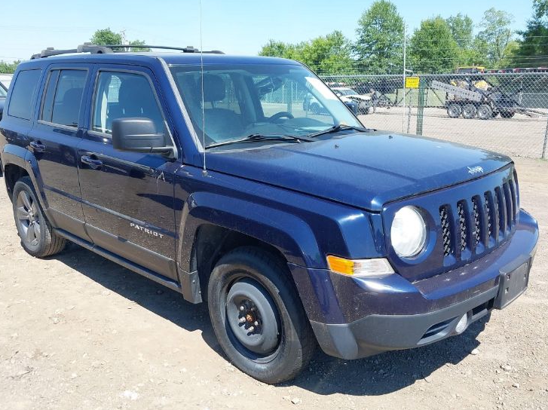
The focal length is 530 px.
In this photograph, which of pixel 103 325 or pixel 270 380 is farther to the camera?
pixel 103 325

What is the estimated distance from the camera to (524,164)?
11.2 meters

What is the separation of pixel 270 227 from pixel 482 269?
1.22 metres

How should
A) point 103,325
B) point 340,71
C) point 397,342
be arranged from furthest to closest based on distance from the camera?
point 340,71 > point 103,325 > point 397,342

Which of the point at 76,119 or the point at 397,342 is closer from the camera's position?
the point at 397,342

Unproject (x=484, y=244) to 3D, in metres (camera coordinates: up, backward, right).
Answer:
(-0.23, -3.12, 1.23)

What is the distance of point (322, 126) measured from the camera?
4.07 meters

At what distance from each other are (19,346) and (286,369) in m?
2.00

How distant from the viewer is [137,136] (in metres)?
3.28

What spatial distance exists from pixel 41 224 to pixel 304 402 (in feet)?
11.4

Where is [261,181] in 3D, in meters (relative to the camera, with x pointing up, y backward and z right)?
(0.13, -2.99, -0.07)

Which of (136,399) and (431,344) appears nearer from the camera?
(136,399)

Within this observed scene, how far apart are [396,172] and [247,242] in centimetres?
99

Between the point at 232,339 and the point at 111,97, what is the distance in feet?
6.85

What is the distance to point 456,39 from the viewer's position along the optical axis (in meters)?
76.5

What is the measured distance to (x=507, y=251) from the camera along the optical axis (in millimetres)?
3278

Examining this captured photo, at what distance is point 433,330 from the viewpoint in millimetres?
2801

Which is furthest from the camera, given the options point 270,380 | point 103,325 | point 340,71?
point 340,71

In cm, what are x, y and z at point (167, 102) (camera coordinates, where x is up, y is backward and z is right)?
(68, -356, -71)

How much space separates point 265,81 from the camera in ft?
13.9

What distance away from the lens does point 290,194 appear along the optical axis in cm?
285

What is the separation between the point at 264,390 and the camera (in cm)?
322

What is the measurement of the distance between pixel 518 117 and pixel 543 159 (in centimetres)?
1871
